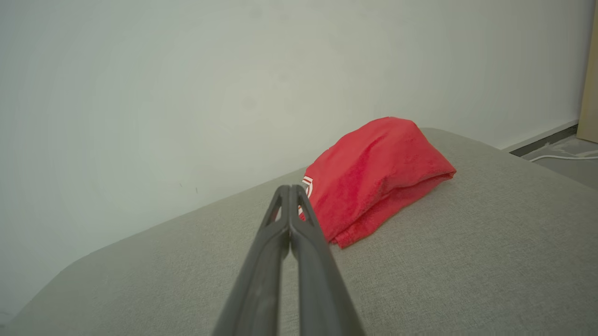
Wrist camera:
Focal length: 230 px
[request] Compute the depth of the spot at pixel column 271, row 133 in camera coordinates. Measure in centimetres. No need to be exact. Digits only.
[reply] 63
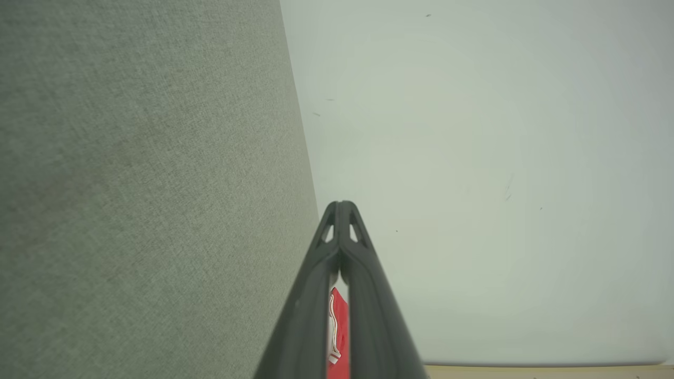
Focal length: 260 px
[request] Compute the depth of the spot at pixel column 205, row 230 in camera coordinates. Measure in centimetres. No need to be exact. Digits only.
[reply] 19
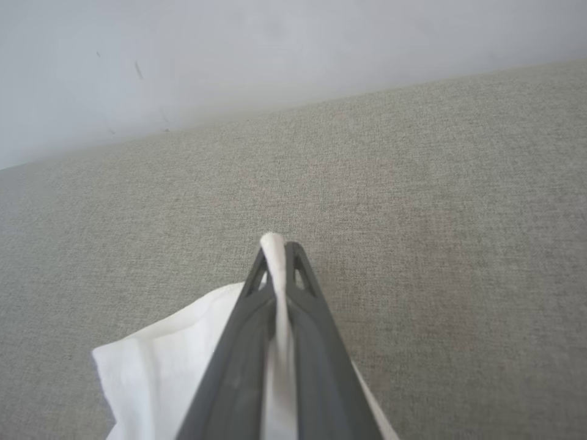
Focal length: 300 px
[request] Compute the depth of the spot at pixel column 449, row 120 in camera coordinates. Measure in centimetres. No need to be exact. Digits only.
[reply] 17
